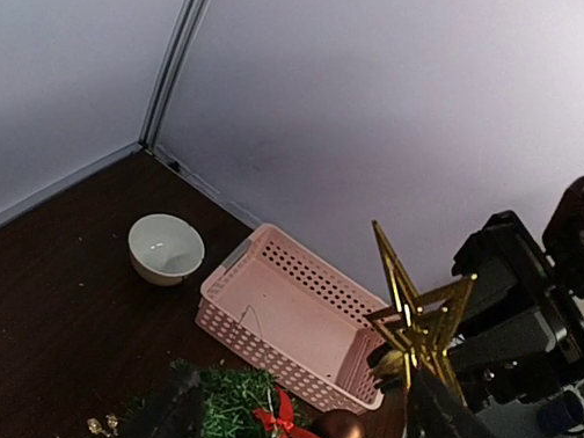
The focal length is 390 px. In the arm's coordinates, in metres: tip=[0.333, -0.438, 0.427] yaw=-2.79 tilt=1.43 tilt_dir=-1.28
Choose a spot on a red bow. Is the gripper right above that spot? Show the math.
Red bow: at (283, 423)
Going straight down, the gripper lands: below the picture
Error right in the picture: about 0.062 m
Error up in the picture: about 0.060 m
Picture right, in the arm's axes = (cos(yaw), sin(yaw)) = (cos(-2.79), sin(-2.79)) = (-0.939, -0.344)
Picture up, in the arm's axes = (-sin(yaw), cos(yaw)) = (0.344, -0.939)
Move = error right * picture right + error up * picture up = 0.062 * (-0.939, -0.344) + 0.060 * (0.344, -0.939) = (-0.038, -0.078) m
Goal = tip + move = (0.333, -0.438) + (-0.038, -0.078) = (0.295, -0.516) m
Distance to move = sqrt((-0.038)^2 + (-0.078)^2) = 0.087 m
Lined up (within 0.02 m)? 0.087 >= 0.02, so no
